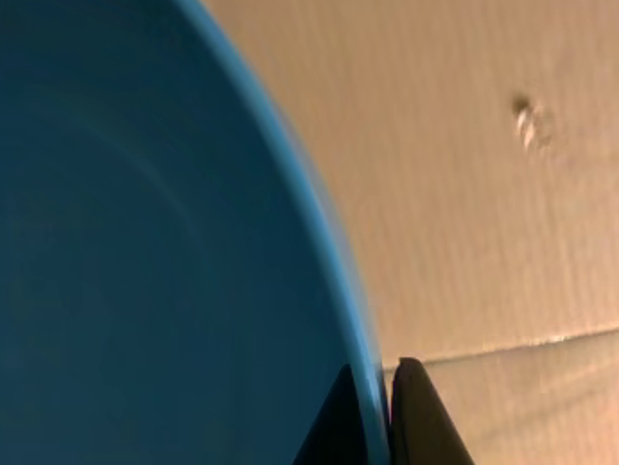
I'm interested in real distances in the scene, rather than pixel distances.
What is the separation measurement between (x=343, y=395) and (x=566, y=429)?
10.49 inches

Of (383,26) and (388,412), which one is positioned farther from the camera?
(383,26)

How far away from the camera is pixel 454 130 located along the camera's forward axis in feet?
0.854

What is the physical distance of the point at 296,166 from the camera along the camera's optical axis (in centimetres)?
27.2

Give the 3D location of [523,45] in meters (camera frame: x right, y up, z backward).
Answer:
(0.094, 0.082, -0.244)

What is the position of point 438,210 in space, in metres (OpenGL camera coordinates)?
(0.062, 0.010, -0.273)

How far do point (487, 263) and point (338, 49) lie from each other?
0.404 ft

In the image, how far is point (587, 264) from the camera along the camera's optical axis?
269mm

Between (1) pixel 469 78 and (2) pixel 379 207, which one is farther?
(2) pixel 379 207

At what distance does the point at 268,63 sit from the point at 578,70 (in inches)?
5.48

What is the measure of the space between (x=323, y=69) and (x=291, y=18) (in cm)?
2.6

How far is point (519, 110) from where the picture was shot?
25.2cm

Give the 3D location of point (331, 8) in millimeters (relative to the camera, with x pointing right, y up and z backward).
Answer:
(10, 100, -254)

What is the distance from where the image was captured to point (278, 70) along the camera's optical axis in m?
0.266

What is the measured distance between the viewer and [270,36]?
26.2 cm

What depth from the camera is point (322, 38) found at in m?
0.258

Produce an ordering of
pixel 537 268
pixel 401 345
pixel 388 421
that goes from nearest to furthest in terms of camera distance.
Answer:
1. pixel 388 421
2. pixel 537 268
3. pixel 401 345

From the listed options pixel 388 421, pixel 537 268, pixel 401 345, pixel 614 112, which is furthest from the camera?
pixel 401 345

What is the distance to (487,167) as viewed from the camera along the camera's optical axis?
263 mm

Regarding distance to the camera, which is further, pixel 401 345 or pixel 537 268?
pixel 401 345

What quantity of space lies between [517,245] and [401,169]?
67 millimetres

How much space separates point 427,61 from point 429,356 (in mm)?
147

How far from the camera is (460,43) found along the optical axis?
24.8 centimetres
